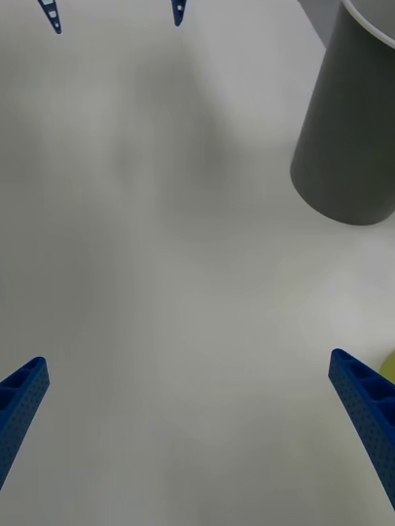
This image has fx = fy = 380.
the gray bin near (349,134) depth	0.40 m
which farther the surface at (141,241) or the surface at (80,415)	the surface at (141,241)
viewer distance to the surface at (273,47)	0.70 m
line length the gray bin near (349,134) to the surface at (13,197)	0.39 m
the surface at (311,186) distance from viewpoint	0.49 m
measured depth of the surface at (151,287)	0.42 m
